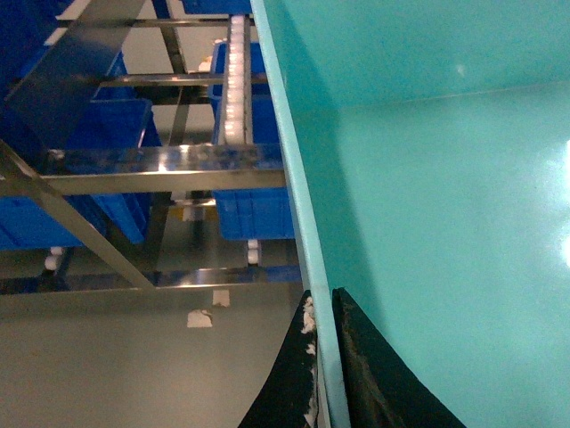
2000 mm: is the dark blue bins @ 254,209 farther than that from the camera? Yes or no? No.
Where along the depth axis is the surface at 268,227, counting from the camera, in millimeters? 782 mm.
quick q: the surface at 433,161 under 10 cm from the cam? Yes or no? No.
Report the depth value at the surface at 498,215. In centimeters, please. 18.7 cm.
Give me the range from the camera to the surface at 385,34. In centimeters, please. 17.2 cm.
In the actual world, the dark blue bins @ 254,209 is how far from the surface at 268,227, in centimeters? 6.7 cm.
